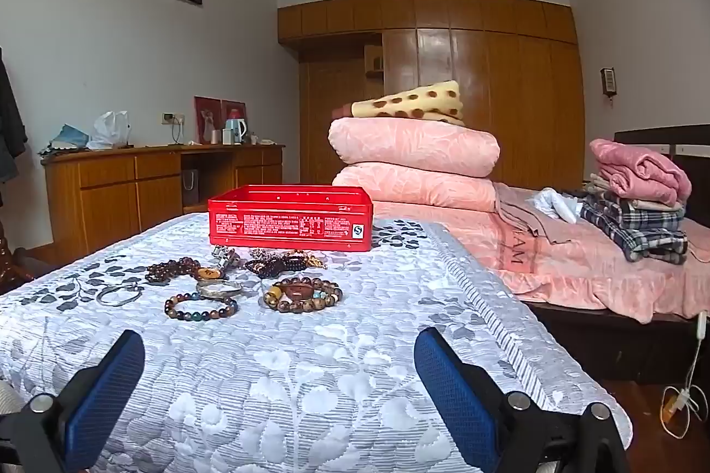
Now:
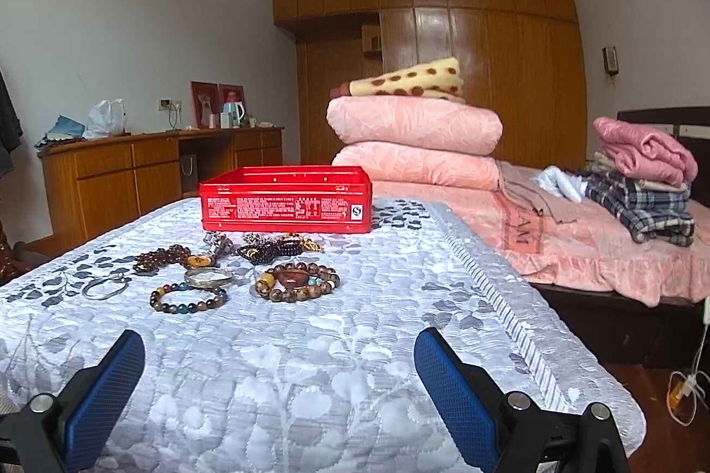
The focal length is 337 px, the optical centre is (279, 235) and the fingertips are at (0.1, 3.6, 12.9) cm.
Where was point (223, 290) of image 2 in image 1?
[234, 301]
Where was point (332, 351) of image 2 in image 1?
[336, 356]
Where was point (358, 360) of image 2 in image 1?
[360, 364]
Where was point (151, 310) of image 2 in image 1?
[166, 317]
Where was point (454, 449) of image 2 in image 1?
[449, 443]
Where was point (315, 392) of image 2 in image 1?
[322, 391]
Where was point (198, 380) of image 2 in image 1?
[215, 380]
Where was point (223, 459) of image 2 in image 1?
[237, 453]
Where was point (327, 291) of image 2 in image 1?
[331, 304]
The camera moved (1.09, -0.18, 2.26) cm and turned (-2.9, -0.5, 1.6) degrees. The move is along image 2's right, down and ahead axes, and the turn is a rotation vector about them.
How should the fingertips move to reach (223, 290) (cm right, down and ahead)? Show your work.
Same point in image 1: (234, 301)
Lens distortion: small
With the camera's turn undone = (234, 301) rotated by (2.9, 0.5, -1.6) degrees = (239, 285)
Parallax in x = 239 - 223 = 16 px
Pixels from centre = 239 - 279 = -40 px
Depth = (focal length * move right - pixels from centre * move ahead) / parallax = (337 * 1.09 - (-40) * 2.26) / 16 = (367.33 - (-90.4)) / 16 = 457.73 / 16 = 28.6 cm
Right of the camera = (x - centre x) * depth / focal length = (223 - 279) * 28.6 / 337 = -4.8 cm
Down from the camera = (y - centre y) * depth / focal length = (290 - 235) * 28.6 / 337 = 4.7 cm
Offset = (right, down, depth) - fingertips = (-4.8, 4.7, 28.6) - (0.1, 3.6, 12.9) = (-4.9, 1.1, 15.7) cm
Is that point where the fingertips would close? no
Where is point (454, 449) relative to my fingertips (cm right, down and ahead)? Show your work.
Same point in image 1: (449, 443)
Lens distortion: too large to triangulate
Depth: about 12.7 cm
Right of the camera: about 8.8 cm
Down from the camera: about 10.8 cm
Offset = (right, down, depth) - fingertips = (8.8, 10.8, 12.7) - (0.1, 3.6, 12.9) = (8.7, 7.2, -0.2) cm
Is that point where the fingertips would close? no
